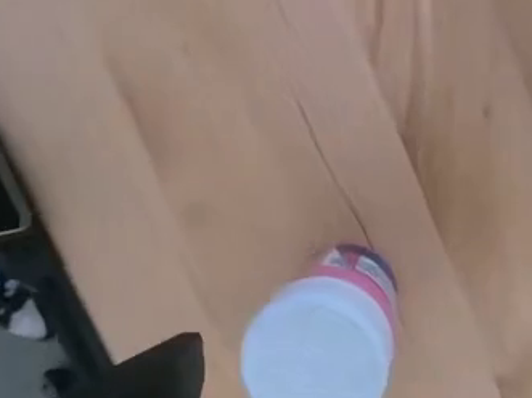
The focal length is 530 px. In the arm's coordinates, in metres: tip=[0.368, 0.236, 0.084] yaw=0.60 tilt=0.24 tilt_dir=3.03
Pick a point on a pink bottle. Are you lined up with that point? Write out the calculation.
Pink bottle: at (320, 352)
Where the gripper would land: (396, 310)
Gap right in the picture: about -0.017 m
Gap up in the picture: about -0.007 m
Picture right, in the arm's axes = (cos(yaw), sin(yaw)) = (cos(0.60), sin(0.60)) = (0.825, 0.565)
Picture up, in the arm's axes = (-sin(yaw), cos(yaw)) = (-0.565, 0.825)
Move = gap right * picture right + gap up * picture up = -0.017 * (0.825, 0.565) + (-0.007) * (-0.565, 0.825) = (-0.010, -0.015) m
New position = tip + move = (0.368, 0.236) + (-0.010, -0.015) = (0.358, 0.221) m
Distance to move = sqrt((-0.010)^2 + (-0.015)^2) = 0.018 m
Lined up (within 0.02 m)? 0.018 < 0.02, so yes
